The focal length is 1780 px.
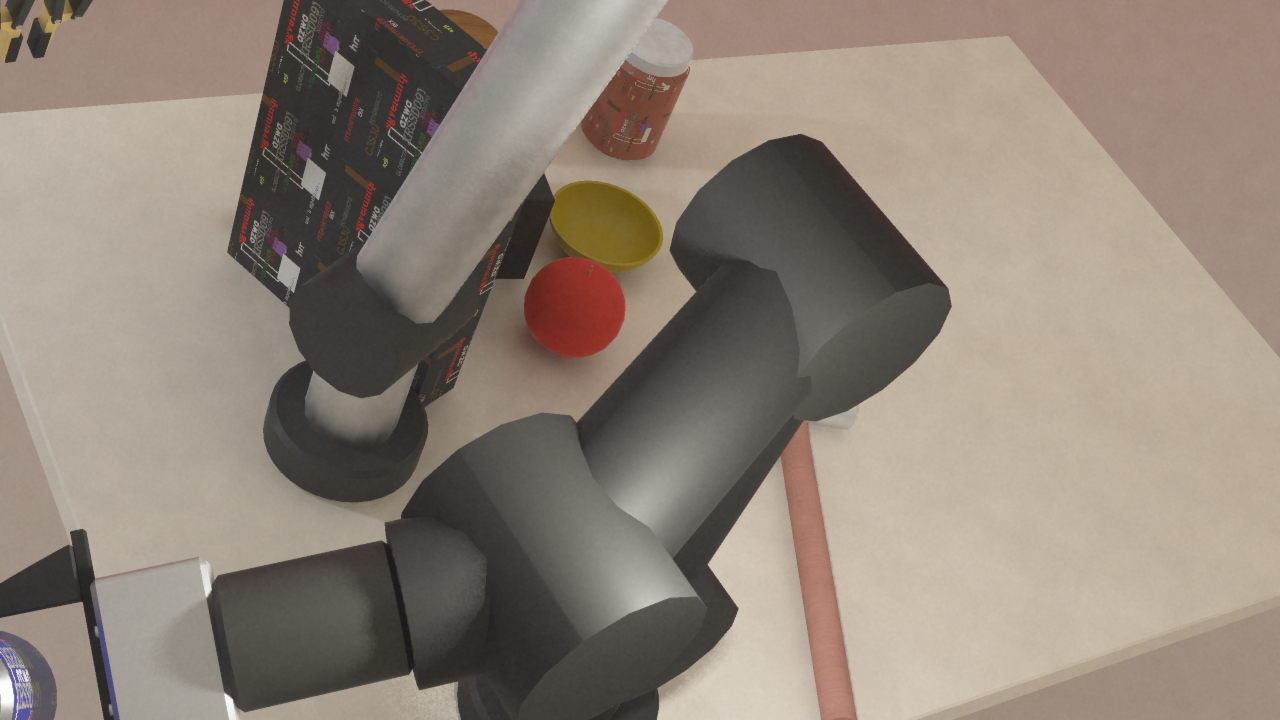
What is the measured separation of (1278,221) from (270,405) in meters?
2.847

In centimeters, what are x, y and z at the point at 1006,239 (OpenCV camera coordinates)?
(35.4, -11.6, 171.6)

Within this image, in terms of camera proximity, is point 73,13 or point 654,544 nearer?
point 654,544

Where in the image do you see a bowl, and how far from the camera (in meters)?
(605, 225), 1.533 meters

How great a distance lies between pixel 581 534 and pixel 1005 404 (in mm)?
851

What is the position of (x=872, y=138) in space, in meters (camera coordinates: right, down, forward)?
(0.230, -0.219, 1.756)

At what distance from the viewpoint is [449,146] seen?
103.9 centimetres

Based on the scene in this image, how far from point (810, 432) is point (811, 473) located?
0.072 metres

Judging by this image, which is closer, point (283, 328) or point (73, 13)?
point (73, 13)

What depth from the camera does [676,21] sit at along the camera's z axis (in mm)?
3393

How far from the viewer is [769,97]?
5.728ft

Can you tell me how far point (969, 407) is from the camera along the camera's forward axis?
1.536m

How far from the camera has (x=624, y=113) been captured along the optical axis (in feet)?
5.127

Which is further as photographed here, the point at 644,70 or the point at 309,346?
the point at 644,70

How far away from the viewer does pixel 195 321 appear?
1.320 metres

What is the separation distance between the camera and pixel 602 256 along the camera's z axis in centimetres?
150.7

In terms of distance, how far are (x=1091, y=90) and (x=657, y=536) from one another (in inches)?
122.78

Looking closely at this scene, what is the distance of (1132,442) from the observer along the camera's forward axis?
1.576 m
